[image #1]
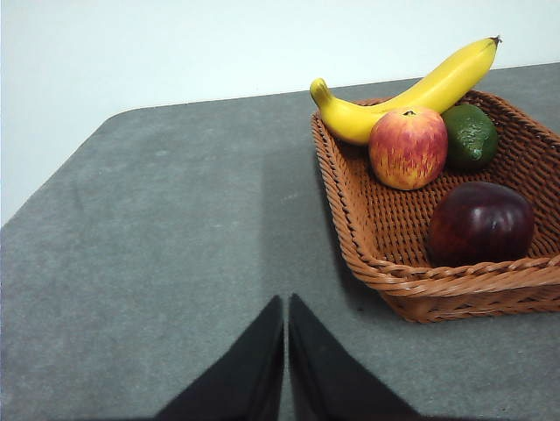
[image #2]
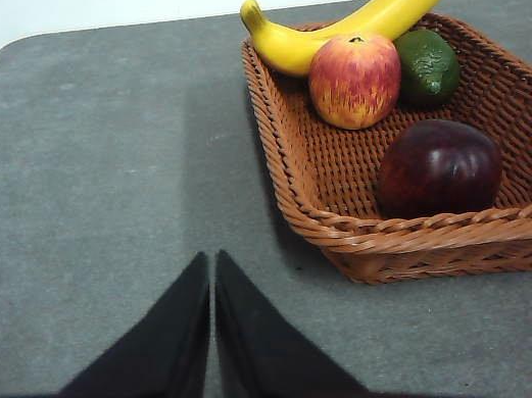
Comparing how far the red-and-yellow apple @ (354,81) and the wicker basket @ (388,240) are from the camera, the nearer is the wicker basket.
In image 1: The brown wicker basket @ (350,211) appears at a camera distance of 26.0 centimetres.
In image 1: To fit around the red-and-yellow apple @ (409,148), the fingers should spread 6.7 centimetres.
